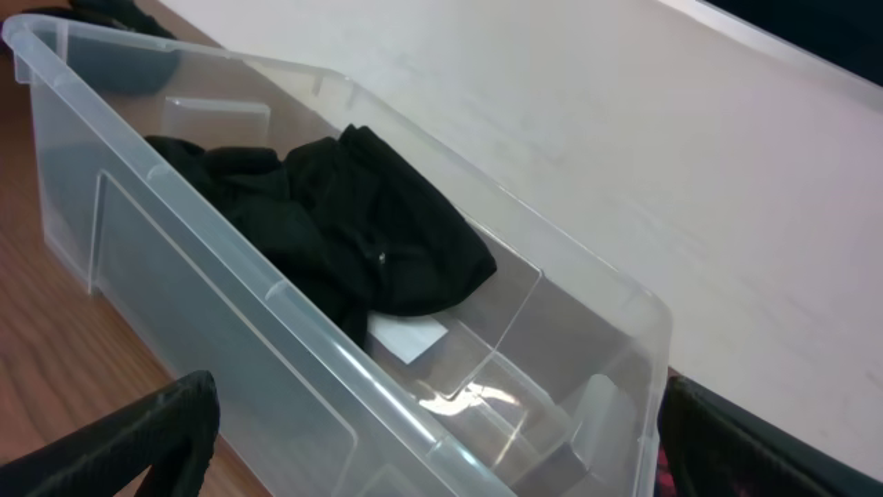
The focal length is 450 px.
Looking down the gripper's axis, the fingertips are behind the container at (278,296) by 7.8 cm.
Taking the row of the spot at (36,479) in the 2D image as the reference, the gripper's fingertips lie above it.
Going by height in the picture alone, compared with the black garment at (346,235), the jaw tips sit lower.
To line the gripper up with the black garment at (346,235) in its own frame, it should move 6.6 cm left and 5.5 cm down.
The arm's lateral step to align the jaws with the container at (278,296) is 6.2 cm left.
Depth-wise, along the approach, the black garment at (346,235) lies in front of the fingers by 22.3 cm.
